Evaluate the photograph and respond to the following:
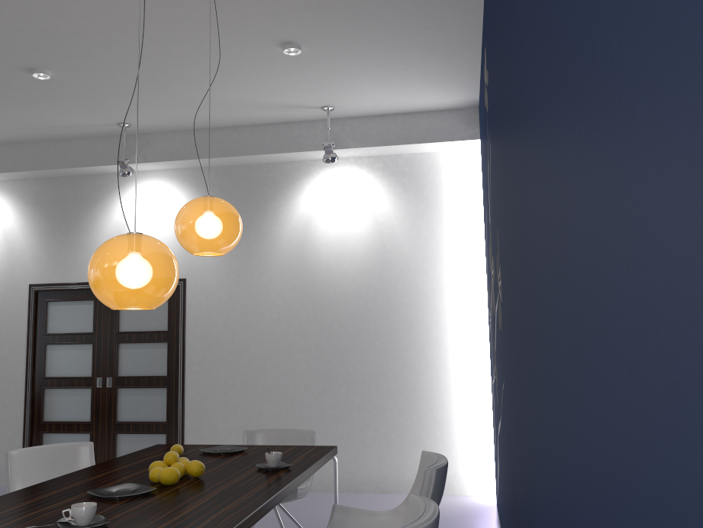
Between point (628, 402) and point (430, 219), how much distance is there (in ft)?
18.7

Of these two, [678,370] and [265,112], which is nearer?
[678,370]

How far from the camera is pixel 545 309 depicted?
1645 mm

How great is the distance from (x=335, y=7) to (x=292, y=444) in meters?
2.89

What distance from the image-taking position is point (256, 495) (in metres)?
2.68

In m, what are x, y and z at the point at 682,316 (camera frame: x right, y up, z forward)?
(0.29, -0.05, 0.61)

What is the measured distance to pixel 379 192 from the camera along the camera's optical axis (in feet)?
21.6

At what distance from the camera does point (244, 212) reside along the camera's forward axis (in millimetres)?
6801

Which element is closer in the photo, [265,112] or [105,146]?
[265,112]

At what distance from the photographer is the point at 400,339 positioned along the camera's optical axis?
6393 mm

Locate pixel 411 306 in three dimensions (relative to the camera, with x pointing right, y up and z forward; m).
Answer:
(0.57, -0.40, 6.41)

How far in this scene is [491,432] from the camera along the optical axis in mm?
6164

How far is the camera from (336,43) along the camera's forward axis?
4827 mm

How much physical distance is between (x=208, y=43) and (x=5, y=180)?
12.4ft

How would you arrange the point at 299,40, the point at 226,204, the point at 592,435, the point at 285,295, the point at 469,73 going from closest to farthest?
the point at 592,435
the point at 226,204
the point at 299,40
the point at 469,73
the point at 285,295

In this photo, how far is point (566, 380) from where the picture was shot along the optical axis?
134 cm

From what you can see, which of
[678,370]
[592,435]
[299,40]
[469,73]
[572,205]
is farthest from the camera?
[469,73]

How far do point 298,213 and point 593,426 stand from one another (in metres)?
5.76

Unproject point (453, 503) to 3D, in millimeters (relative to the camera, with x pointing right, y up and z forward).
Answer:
(873, -2056, 5855)

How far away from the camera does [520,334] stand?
2.42 meters

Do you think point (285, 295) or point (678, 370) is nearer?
point (678, 370)

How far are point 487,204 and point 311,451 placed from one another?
2358 mm

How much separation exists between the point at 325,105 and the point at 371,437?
3.08m
